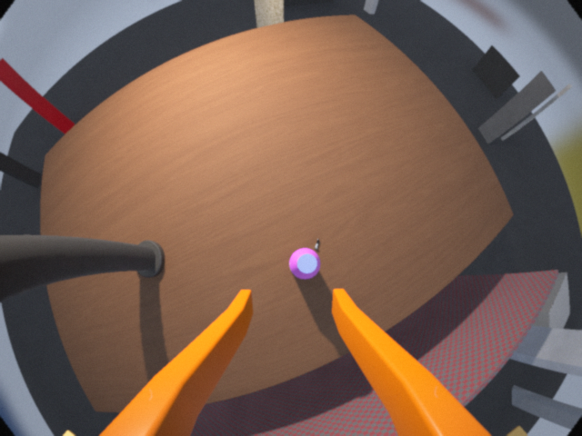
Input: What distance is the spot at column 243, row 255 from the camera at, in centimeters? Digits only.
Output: 46
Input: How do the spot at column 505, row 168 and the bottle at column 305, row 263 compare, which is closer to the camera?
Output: bottle at column 305, row 263
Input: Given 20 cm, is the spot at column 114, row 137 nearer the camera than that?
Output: nope
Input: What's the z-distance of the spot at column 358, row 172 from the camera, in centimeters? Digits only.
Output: 51
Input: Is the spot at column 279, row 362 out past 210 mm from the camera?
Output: yep
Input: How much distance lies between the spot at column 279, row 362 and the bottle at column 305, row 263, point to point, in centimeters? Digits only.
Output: 27
